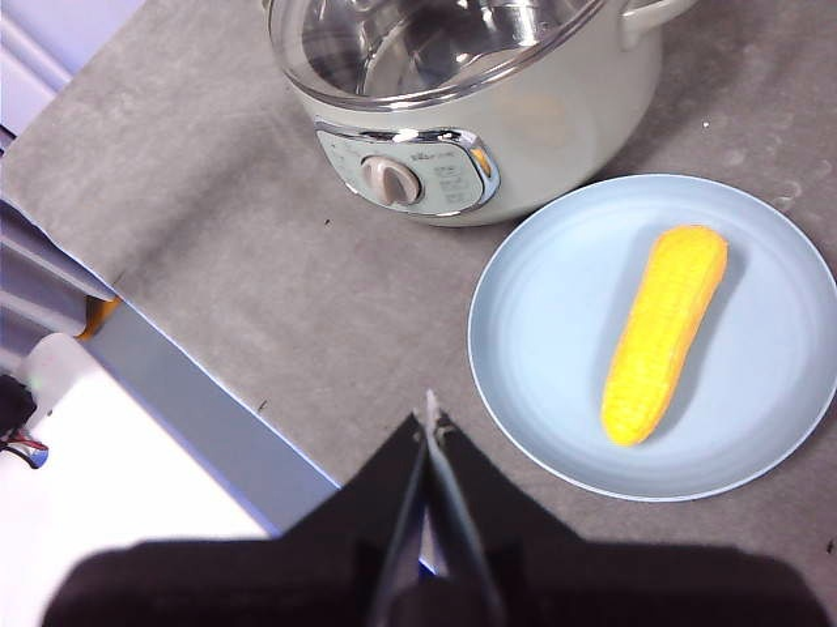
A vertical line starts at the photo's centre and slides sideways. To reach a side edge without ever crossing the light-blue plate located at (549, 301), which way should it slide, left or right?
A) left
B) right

A) left

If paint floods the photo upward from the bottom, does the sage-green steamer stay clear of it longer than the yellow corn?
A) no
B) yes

B) yes

